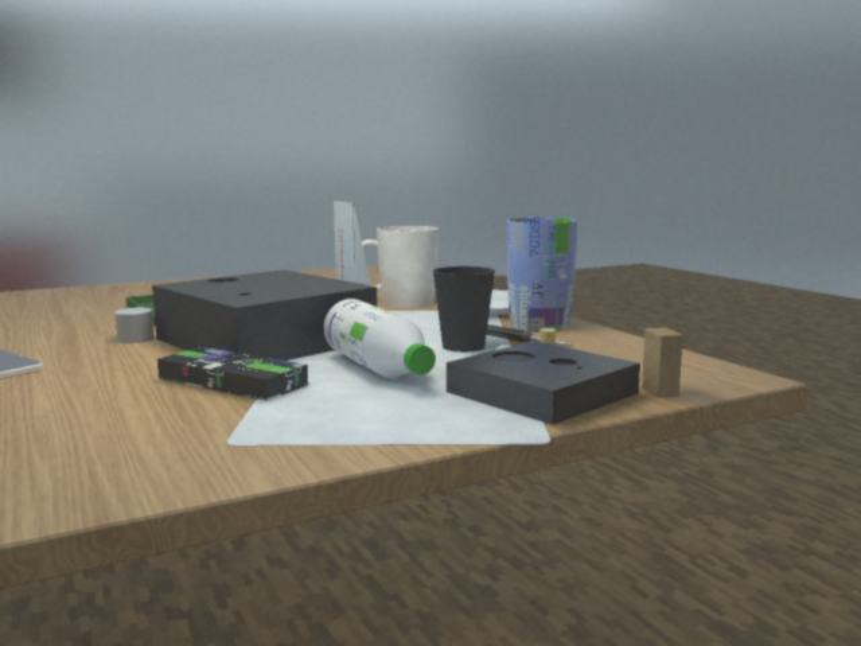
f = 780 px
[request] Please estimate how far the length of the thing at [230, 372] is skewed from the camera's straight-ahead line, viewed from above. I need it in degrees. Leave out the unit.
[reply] 59
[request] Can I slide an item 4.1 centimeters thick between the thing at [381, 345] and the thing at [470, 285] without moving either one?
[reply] Yes
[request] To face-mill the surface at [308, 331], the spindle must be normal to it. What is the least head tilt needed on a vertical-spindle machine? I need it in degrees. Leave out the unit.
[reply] 90
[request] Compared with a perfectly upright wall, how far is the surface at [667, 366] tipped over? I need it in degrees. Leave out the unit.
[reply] 0
